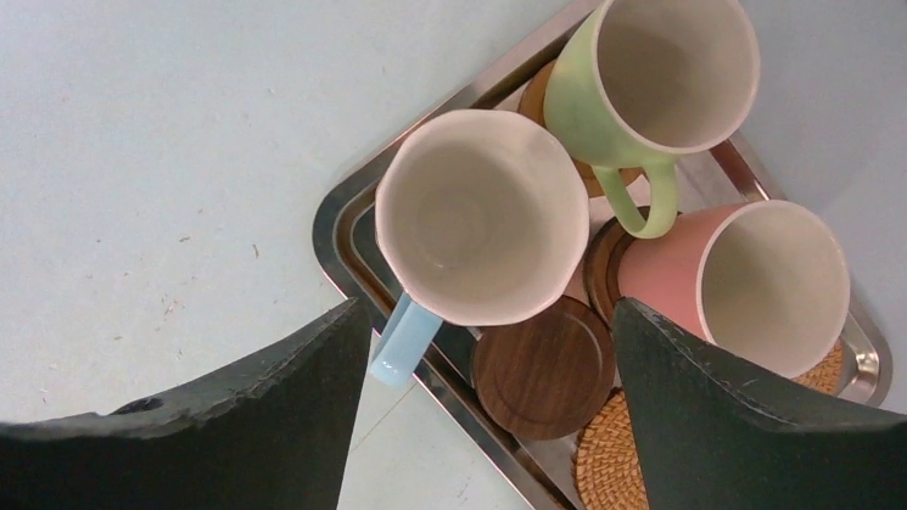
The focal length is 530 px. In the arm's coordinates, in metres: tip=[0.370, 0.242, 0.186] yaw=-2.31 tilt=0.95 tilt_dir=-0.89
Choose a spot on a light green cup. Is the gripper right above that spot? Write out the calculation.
Light green cup: pixel (650, 90)
Spot straight below the gripper: (462, 299)
Error right in the picture ~ 0.111 m
Error up in the picture ~ 0.110 m
Picture right, in the arm's axes = (cos(yaw), sin(yaw)) = (cos(-2.31), sin(-2.31)) = (-0.674, -0.739)
Picture up, in the arm's axes = (-sin(yaw), cos(yaw)) = (0.739, -0.674)
Move = error right * picture right + error up * picture up = 0.111 * (-0.674, -0.739) + 0.110 * (0.739, -0.674) = (0.006, -0.156) m
Goal = tip + move = (0.370, 0.242) + (0.006, -0.156) = (0.376, 0.086) m
Length of the move = sqrt(0.006**2 + (-0.156)**2) = 0.156 m
Lined up (within 0.02 m)? 0.156 >= 0.02, so no
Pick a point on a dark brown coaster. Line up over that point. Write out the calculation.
Dark brown coaster: pixel (543, 358)
Spot straight below the gripper: (462, 299)
Error right in the picture ~ 0.066 m
Error up in the picture ~ -0.041 m
Picture right, in the arm's axes = (cos(yaw), sin(yaw)) = (cos(-2.31), sin(-2.31)) = (-0.674, -0.739)
Picture up, in the arm's axes = (-sin(yaw), cos(yaw)) = (0.739, -0.674)
Move = error right * picture right + error up * picture up = 0.066 * (-0.674, -0.739) + (-0.041) * (0.739, -0.674) = (-0.075, -0.021) m
Goal = tip + move = (0.370, 0.242) + (-0.075, -0.021) = (0.295, 0.221) m
Length of the move = sqrt((-0.075)**2 + (-0.021)**2) = 0.078 m
Lined up before the move (within 0.02 m)? 0.078 >= 0.02, so no
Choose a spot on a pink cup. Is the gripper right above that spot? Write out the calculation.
Pink cup: pixel (744, 276)
Spot straight below the gripper: (462, 299)
Error right in the picture ~ 0.164 m
Error up in the picture ~ 0.009 m
Picture right, in the arm's axes = (cos(yaw), sin(yaw)) = (cos(-2.31), sin(-2.31)) = (-0.674, -0.739)
Picture up, in the arm's axes = (-sin(yaw), cos(yaw)) = (0.739, -0.674)
Move = error right * picture right + error up * picture up = 0.164 * (-0.674, -0.739) + 0.009 * (0.739, -0.674) = (-0.104, -0.127) m
Goal = tip + move = (0.370, 0.242) + (-0.104, -0.127) = (0.266, 0.115) m
Length of the move = sqrt((-0.104)**2 + (-0.127)**2) = 0.164 m
Lined up (within 0.02 m)? 0.164 >= 0.02, so no
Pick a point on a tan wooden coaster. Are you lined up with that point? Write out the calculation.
Tan wooden coaster: pixel (608, 476)
Spot straight below the gripper: (462, 299)
Error right in the picture ~ 0.109 m
Error up in the picture ~ -0.118 m
Picture right, in the arm's axes = (cos(yaw), sin(yaw)) = (cos(-2.31), sin(-2.31)) = (-0.674, -0.739)
Picture up, in the arm's axes = (-sin(yaw), cos(yaw)) = (0.739, -0.674)
Move = error right * picture right + error up * picture up = 0.109 * (-0.674, -0.739) + (-0.118) * (0.739, -0.674) = (-0.161, -0.001) m
Goal = tip + move = (0.370, 0.242) + (-0.161, -0.001) = (0.209, 0.241) m
Length of the move = sqrt((-0.161)**2 + (-0.001)**2) = 0.161 m
Lined up (within 0.02 m)? 0.161 >= 0.02, so no
